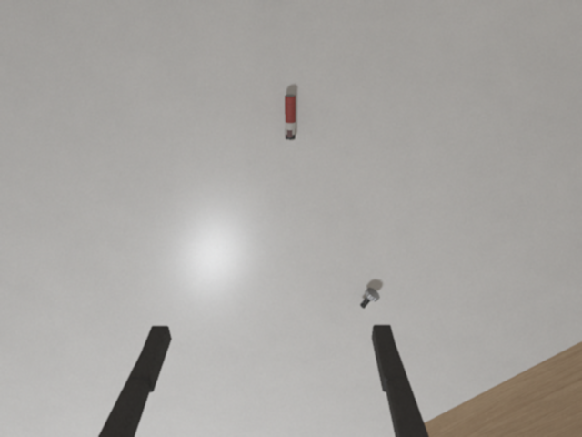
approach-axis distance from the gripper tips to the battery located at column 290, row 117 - 285 millimeters
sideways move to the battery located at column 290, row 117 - 3 millimeters to the right
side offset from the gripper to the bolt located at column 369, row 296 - 102 millimeters to the right
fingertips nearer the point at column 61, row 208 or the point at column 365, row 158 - the point at column 365, row 158
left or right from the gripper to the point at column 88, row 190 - left
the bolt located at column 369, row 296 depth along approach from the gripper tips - 279 millimeters
